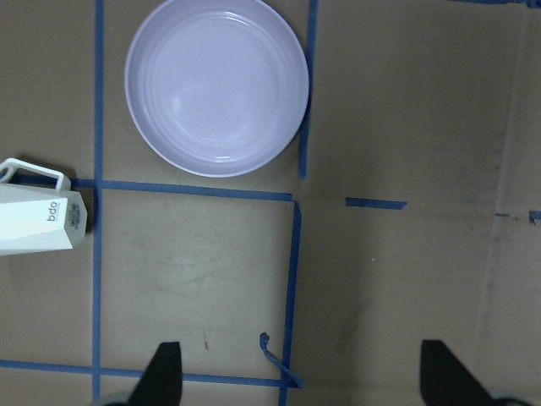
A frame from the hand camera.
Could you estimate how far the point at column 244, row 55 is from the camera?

44.3 centimetres from the camera.

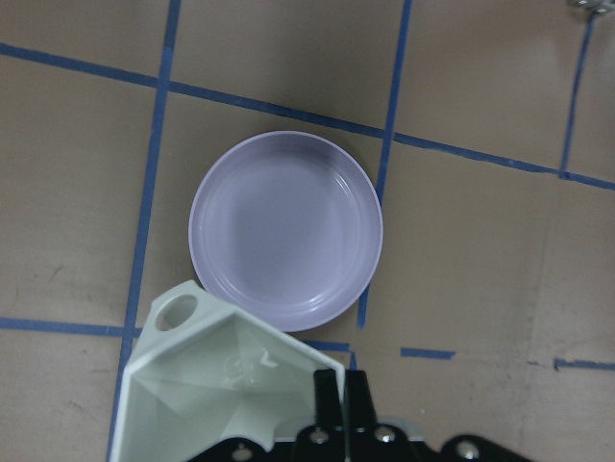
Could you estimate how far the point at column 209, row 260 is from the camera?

43.4 centimetres from the camera.

